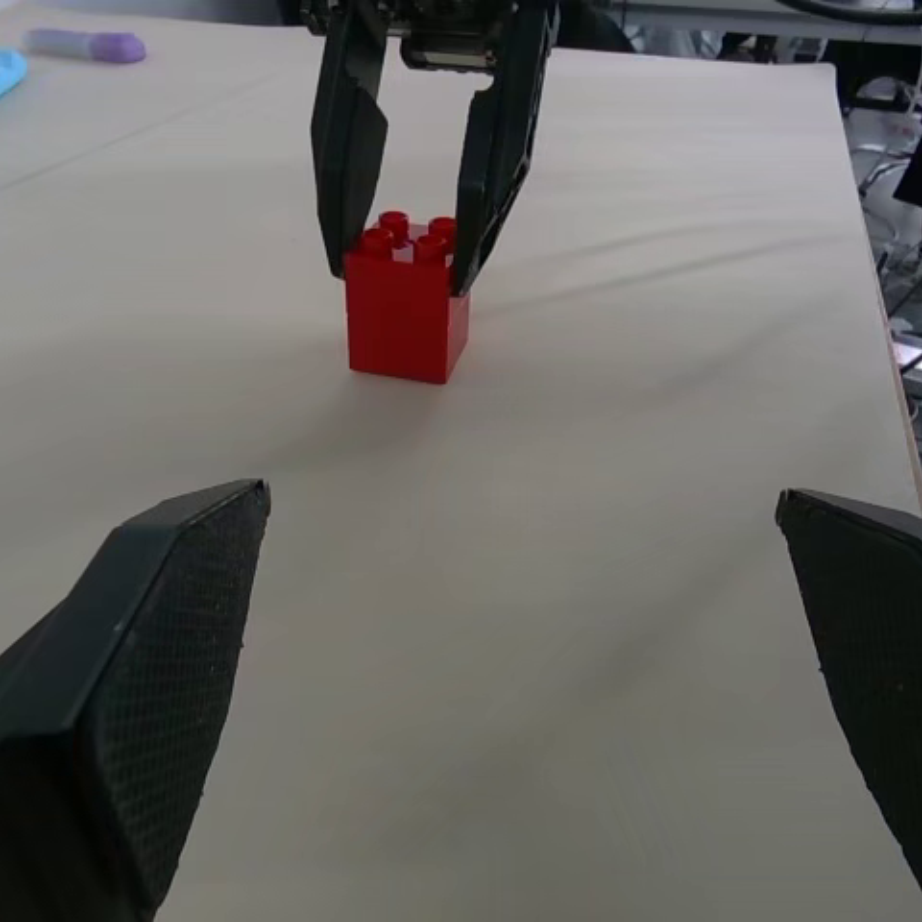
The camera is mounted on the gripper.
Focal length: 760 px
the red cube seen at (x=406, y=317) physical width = 3.6 cm
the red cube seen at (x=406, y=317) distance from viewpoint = 22.5 cm
